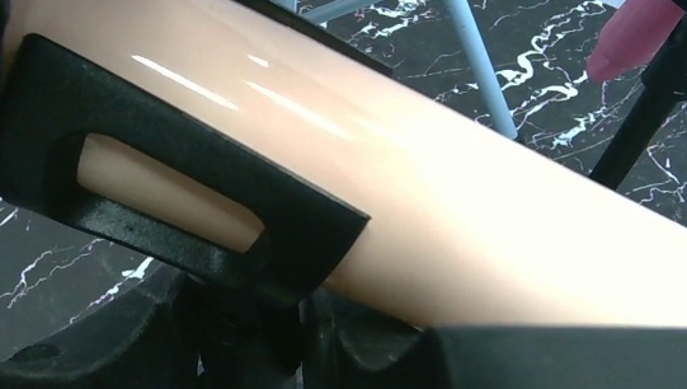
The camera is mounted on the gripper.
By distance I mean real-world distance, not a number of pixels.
Q: I'm wondering how far point column 28, row 88 is from point column 314, row 74.
A: That's roughly 3.6 cm.
Q: How far from the camera would you say point column 314, row 74 is?
A: 7.5 cm or so.
Q: Let me know how far beyond point column 28, row 88 point column 178, row 309 sits along the viewing direction.
A: 3.8 cm more distance.
Q: How far from the camera would you say point column 635, row 61 is?
A: That's 32.8 cm.
